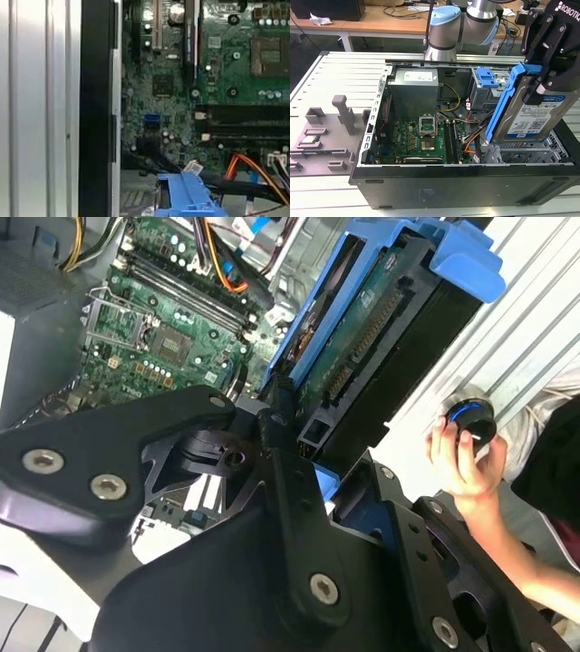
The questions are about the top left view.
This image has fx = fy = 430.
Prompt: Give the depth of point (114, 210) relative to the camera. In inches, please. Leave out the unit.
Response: 11.5

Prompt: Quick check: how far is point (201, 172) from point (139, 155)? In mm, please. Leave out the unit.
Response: 74

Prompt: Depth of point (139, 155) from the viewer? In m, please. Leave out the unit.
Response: 0.423

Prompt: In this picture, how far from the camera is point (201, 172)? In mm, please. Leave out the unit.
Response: 374

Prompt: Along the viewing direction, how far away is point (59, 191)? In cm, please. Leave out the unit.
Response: 46.1

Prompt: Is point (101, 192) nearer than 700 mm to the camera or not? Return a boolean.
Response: true

